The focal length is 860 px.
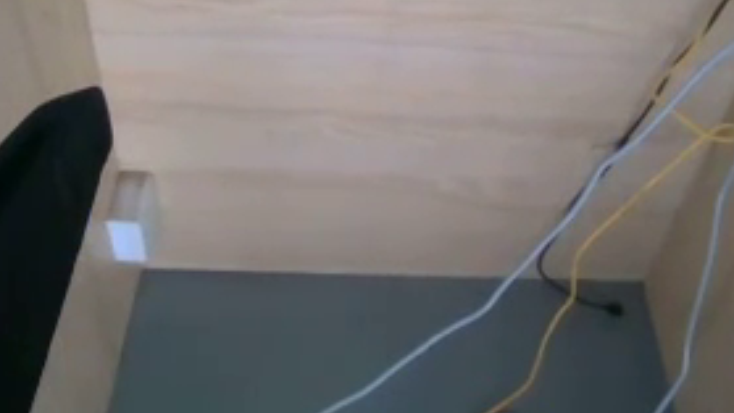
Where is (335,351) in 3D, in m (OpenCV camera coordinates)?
(-0.038, 0.191, 1.184)

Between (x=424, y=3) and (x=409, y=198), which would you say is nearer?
(x=424, y=3)

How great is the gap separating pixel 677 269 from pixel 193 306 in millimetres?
643

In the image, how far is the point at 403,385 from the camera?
1161 mm

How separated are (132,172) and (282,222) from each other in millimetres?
201

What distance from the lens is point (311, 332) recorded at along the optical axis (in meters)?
1.197

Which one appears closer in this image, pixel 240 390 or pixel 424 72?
pixel 424 72

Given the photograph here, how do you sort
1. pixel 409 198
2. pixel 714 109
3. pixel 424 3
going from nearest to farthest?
pixel 424 3
pixel 714 109
pixel 409 198

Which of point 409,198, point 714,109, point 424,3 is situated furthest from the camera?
point 409,198

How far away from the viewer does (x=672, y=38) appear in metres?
0.944

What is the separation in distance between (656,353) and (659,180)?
25.1 cm

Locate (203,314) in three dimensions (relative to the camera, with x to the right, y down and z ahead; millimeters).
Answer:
(-215, 145, 1202)

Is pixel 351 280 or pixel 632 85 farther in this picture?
pixel 351 280

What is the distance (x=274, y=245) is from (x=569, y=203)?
39.3 centimetres

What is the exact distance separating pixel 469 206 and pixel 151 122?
41.2 centimetres

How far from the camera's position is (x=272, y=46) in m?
0.943

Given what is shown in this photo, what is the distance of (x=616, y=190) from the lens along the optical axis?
1.122m

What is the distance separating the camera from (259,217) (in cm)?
115.6

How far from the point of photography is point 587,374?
1180 millimetres

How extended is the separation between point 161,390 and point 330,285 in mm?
260

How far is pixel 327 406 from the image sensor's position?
1140 millimetres

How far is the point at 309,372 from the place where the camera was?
3.821ft

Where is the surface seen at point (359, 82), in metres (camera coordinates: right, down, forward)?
(-0.006, -0.136, 0.985)
